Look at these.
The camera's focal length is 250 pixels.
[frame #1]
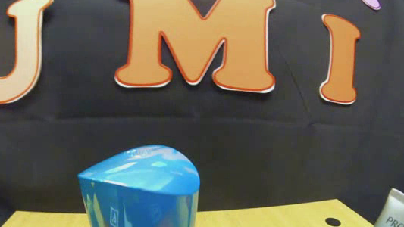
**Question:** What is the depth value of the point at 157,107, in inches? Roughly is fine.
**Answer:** 21

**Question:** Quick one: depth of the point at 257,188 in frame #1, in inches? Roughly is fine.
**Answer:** 26

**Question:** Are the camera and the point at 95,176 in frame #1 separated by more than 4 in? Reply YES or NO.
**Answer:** NO

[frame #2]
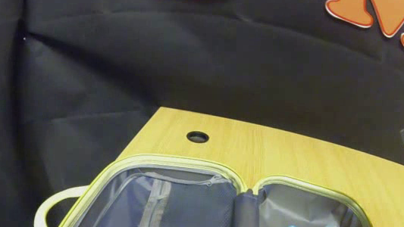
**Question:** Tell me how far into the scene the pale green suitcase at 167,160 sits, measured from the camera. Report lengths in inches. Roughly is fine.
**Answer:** 16

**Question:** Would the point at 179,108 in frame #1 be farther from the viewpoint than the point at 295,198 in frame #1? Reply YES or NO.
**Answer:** NO

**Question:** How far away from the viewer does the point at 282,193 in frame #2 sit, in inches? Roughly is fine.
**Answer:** 15

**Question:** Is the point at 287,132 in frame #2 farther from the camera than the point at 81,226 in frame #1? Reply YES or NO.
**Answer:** YES

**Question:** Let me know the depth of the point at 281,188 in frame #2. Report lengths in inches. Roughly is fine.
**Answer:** 15

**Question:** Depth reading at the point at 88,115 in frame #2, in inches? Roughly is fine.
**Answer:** 27

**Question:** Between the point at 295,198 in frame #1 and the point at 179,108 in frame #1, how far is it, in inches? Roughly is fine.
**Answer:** 20

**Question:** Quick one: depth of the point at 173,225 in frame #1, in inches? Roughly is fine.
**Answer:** 3

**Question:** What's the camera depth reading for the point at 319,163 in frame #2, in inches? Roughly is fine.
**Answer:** 22

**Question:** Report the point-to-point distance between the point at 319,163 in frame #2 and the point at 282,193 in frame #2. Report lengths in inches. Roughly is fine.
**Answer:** 9

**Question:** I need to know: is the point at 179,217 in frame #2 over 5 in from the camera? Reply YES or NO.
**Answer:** YES

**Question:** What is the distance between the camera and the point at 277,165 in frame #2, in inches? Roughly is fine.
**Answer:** 21

